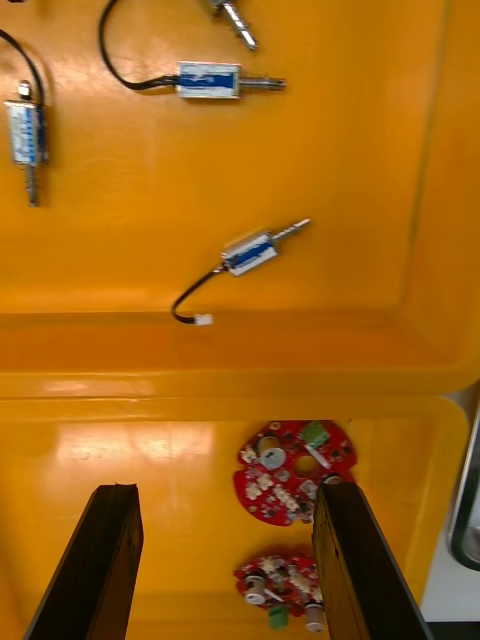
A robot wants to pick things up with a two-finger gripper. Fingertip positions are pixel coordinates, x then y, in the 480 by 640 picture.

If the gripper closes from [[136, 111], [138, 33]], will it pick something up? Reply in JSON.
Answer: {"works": false, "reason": "misses"}

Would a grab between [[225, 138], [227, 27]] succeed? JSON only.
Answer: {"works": true}

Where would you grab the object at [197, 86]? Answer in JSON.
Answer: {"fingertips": [[209, 45], [209, 122]]}

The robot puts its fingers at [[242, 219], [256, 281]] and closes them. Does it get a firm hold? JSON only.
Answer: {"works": true}

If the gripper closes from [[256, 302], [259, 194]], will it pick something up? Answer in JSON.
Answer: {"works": false, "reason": "blocked"}

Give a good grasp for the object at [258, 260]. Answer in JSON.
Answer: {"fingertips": [[242, 218], [271, 274]]}

